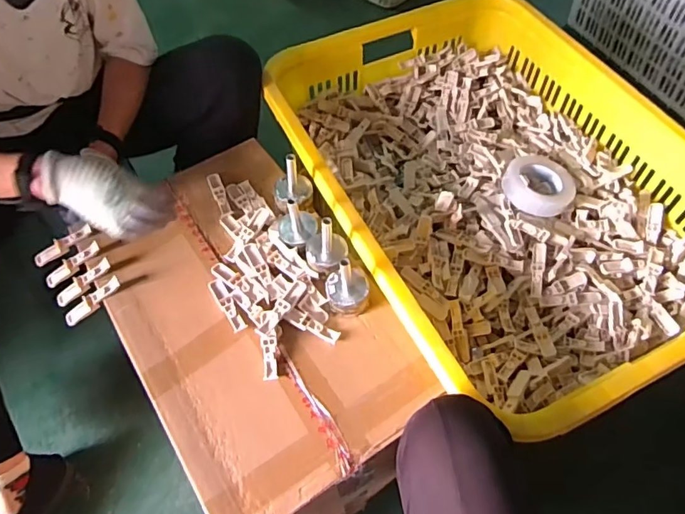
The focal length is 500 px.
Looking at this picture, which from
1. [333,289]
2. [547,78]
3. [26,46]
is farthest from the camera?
[547,78]

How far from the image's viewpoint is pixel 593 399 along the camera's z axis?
59.4 cm

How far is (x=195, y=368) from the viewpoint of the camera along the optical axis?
0.699 m

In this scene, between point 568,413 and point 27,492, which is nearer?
point 568,413

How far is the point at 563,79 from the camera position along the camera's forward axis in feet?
3.371

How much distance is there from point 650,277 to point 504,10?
2.093ft

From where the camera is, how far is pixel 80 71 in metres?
0.888

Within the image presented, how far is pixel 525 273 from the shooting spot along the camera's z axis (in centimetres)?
84.1

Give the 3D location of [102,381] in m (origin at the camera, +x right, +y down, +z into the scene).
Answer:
(-0.501, 0.260, 1.031)

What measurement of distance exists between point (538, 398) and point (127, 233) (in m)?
0.655

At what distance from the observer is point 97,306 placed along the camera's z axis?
2.487 ft

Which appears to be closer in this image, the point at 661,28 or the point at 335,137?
the point at 335,137

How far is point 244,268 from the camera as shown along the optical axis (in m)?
0.774

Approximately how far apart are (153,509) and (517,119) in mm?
1071

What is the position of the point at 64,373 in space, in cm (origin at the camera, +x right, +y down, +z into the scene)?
(-59.3, 24.9, 105.7)

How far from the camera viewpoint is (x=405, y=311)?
2.207 feet

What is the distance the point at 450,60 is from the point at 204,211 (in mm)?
643

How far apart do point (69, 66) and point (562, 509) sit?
124.8cm

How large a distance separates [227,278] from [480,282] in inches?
16.29

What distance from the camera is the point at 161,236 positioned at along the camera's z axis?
82.2 cm

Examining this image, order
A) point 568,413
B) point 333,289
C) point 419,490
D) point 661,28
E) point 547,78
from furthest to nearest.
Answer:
point 661,28 → point 547,78 → point 333,289 → point 568,413 → point 419,490

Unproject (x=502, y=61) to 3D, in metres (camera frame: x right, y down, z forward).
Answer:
(0.350, -0.424, 1.119)

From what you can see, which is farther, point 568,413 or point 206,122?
point 206,122
